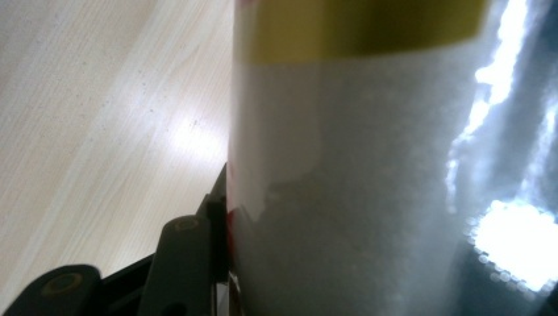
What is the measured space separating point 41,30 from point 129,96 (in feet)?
0.246

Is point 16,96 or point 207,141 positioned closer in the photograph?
point 16,96

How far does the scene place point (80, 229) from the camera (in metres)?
0.217

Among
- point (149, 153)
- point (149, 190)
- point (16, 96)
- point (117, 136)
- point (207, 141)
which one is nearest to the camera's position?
point (16, 96)

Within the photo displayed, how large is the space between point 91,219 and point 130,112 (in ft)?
0.294

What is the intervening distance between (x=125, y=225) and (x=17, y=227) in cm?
10.8

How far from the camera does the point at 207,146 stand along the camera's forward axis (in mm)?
384

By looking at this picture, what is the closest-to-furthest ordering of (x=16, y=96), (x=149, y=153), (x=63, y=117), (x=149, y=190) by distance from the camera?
(x=16, y=96), (x=63, y=117), (x=149, y=153), (x=149, y=190)

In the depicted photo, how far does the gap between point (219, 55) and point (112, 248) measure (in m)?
0.224

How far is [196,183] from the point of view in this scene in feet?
1.313

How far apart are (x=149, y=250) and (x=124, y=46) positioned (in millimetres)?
244

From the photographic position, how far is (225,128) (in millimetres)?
424

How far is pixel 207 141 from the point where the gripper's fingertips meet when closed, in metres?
0.286

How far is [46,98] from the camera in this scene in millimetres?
154

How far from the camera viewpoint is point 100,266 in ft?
0.854

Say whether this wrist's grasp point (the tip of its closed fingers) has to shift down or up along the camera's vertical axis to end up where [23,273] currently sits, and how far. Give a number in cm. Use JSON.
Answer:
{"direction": "down", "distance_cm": 6.7}

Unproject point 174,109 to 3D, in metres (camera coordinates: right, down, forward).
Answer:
(-0.100, -0.046, 0.275)

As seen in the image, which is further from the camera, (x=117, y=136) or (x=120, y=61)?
(x=117, y=136)

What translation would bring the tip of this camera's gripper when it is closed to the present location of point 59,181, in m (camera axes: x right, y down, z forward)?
(-0.149, 0.008, 0.069)

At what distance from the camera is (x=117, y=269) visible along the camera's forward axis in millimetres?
289

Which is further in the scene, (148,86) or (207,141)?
(207,141)

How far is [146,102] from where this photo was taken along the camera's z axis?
23.2 cm

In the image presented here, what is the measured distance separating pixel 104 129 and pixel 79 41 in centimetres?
6.3

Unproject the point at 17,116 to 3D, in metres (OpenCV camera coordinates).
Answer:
(-0.132, -0.021, 0.143)

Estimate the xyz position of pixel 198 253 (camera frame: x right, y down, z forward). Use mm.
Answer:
(-19, 22, 66)

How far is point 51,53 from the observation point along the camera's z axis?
147 millimetres
